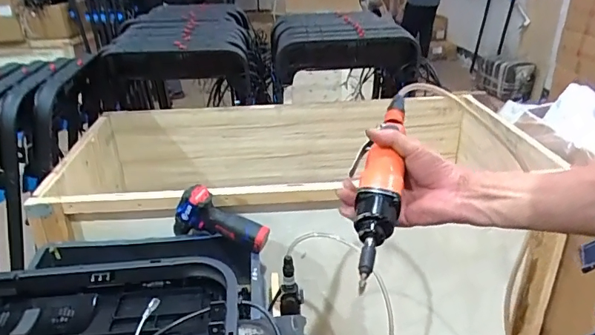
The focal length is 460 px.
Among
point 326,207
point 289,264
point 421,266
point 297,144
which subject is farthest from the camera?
point 297,144

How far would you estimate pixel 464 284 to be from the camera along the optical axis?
4.019 ft

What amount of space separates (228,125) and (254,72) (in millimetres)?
219

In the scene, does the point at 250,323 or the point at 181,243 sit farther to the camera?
the point at 181,243

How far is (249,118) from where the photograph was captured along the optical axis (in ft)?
5.22

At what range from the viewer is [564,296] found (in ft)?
3.89

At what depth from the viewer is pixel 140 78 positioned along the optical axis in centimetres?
162.5

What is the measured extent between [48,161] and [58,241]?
0.26 metres

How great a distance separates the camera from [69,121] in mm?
1456

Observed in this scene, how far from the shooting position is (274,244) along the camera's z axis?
110.1 centimetres

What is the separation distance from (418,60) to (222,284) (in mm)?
1257

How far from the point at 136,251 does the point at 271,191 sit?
1.051 feet

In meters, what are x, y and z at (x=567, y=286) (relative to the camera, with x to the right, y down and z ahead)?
(0.692, 0.305, 1.168)

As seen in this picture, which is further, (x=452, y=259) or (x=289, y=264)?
(x=452, y=259)

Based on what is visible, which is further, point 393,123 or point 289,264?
point 289,264

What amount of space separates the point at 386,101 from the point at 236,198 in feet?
3.16

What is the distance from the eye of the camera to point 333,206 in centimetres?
106.9

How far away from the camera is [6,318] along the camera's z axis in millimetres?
647

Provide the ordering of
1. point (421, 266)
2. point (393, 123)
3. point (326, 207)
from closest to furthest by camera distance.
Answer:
point (393, 123) < point (326, 207) < point (421, 266)

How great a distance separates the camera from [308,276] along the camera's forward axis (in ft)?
3.83

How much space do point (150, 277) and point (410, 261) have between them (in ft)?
2.30

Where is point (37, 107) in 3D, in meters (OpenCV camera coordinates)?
(-0.620, -0.144, 1.088)

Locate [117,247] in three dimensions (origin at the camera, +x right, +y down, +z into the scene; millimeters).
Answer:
(-392, 176, 995)
